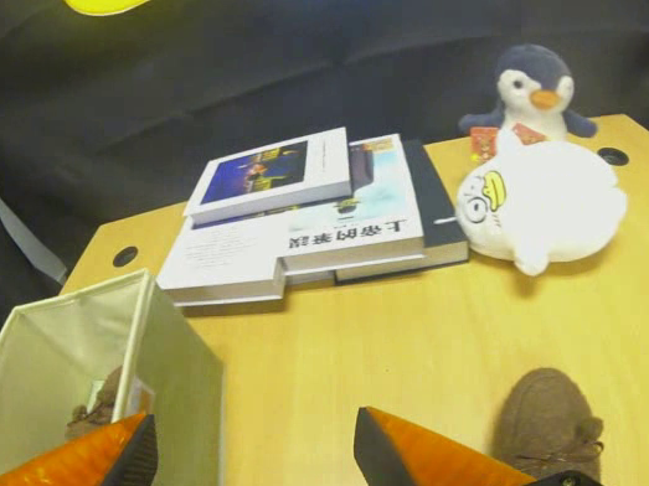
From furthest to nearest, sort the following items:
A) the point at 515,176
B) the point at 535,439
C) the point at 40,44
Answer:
the point at 40,44
the point at 515,176
the point at 535,439

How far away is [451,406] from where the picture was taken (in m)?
0.33

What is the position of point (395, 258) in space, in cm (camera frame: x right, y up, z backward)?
(7.7, -1.9, -43.8)

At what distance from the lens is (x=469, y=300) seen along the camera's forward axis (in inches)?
16.16

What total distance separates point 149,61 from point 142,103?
101 mm

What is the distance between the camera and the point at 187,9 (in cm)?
57.9

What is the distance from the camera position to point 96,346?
389mm

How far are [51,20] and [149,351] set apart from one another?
29.98 inches

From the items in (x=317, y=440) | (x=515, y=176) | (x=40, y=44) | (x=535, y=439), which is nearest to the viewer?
(x=535, y=439)

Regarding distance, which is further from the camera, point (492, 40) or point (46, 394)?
point (492, 40)

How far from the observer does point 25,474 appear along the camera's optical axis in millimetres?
72

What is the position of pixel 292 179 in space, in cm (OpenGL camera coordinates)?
(-4.0, 9.5, -51.9)

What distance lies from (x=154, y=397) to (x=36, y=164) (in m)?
0.81

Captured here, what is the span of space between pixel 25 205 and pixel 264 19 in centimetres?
77.6

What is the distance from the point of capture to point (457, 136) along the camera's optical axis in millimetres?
758

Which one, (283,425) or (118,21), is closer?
(283,425)

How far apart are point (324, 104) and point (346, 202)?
333 millimetres

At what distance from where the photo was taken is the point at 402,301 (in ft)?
1.43

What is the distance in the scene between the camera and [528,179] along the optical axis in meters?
0.39

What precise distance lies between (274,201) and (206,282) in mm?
147

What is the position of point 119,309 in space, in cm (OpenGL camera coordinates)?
(-19.6, -7.3, -35.3)

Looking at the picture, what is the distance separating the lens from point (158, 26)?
0.60 m
